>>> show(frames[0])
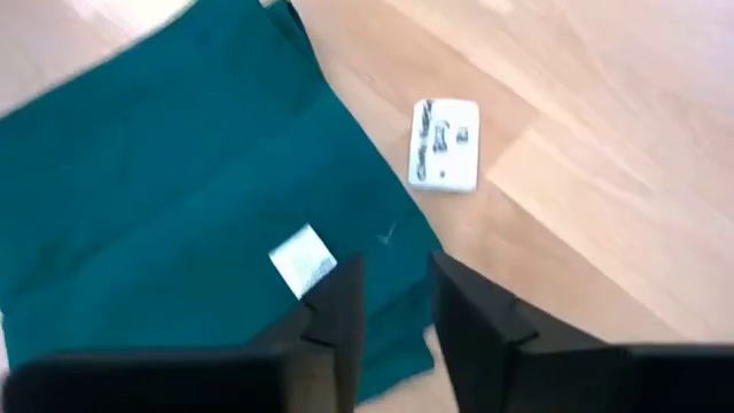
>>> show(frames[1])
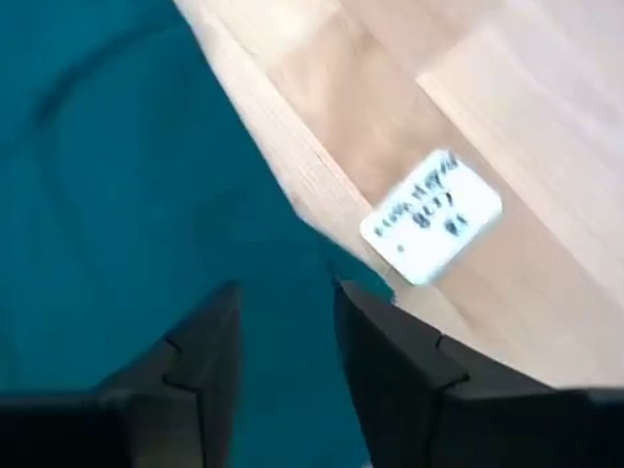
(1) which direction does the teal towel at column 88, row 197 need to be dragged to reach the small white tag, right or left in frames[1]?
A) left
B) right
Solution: B
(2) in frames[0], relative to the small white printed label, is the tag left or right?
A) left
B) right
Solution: A
